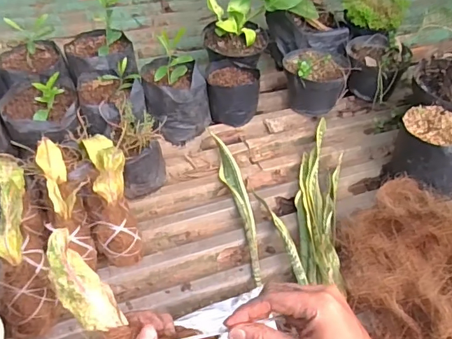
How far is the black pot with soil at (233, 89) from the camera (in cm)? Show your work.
Opposite edges: (232, 61), (232, 127)
Physical span ≈ 16.8 cm
Span in the image = 127 − 61 = 66 px
Focal length ≈ 460 px
Depth = focal length × physical span ÷ span in the image = 460 × 16.8 ÷ 66 = 117.1 cm
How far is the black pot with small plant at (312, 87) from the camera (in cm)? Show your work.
Opposite edges: (316, 49), (316, 117)
Physical span ≈ 17.8 cm
Span in the image = 117 − 49 = 68 px
Depth = focal length × physical span ÷ span in the image = 460 × 17.8 ÷ 68 = 120.4 cm
